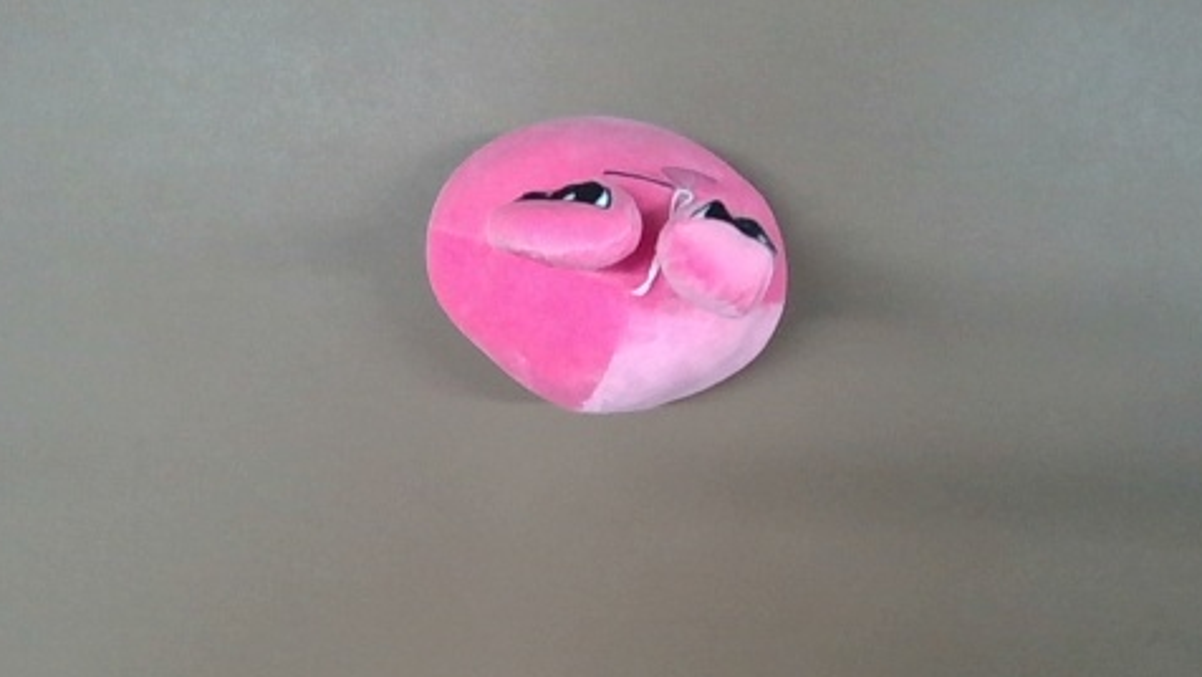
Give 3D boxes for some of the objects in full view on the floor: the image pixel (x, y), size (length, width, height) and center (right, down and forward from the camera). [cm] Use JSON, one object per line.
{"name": "pink plush toy", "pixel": [602, 263], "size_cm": [16.4, 13.8, 18.3], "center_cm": [-0.1, -3.5, 48.5]}

